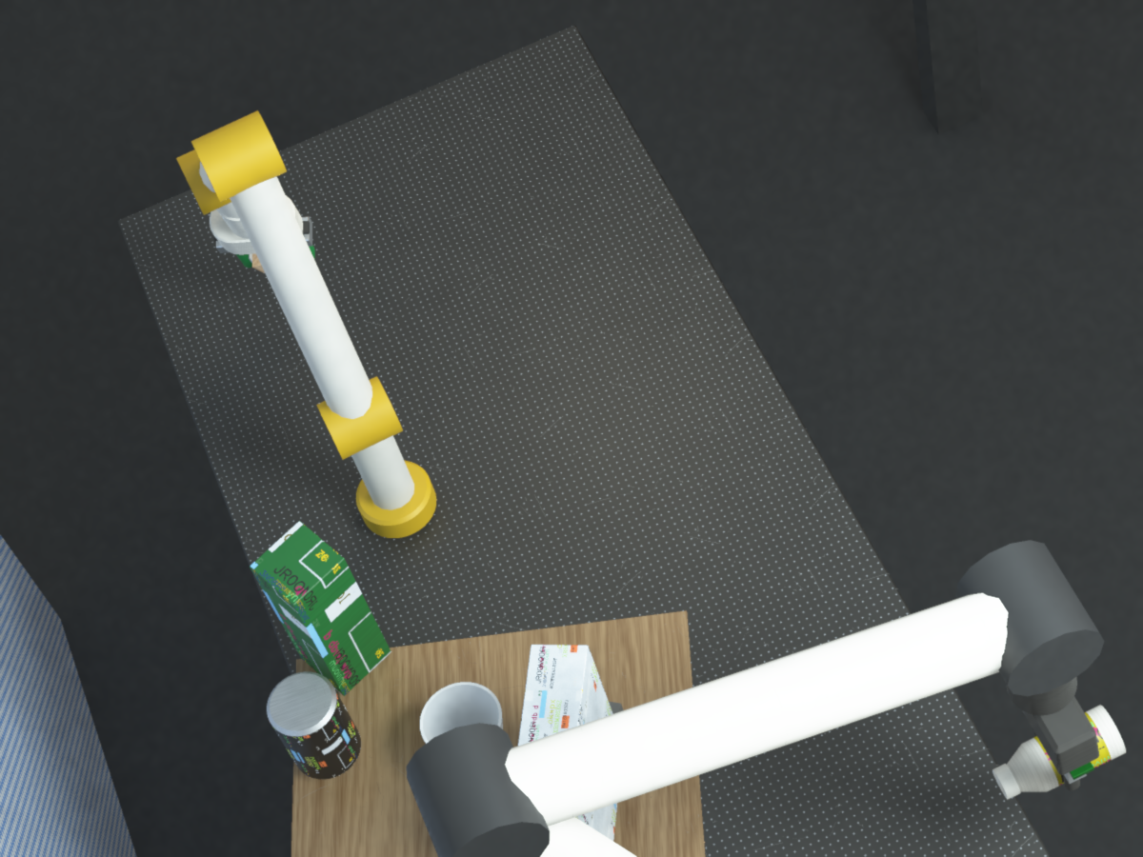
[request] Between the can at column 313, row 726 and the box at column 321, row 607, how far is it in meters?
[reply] 0.12
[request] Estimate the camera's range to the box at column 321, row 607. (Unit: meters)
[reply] 2.57
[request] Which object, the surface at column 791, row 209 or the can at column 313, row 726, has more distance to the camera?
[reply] surface at column 791, row 209
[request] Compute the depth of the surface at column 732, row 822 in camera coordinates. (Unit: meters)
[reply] 2.53
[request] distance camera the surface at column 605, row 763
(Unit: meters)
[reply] 1.95
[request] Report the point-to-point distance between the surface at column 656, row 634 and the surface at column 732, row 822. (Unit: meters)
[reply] 0.23
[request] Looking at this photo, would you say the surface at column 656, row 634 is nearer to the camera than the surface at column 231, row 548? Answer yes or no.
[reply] Yes
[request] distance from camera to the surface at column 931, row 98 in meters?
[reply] 3.88
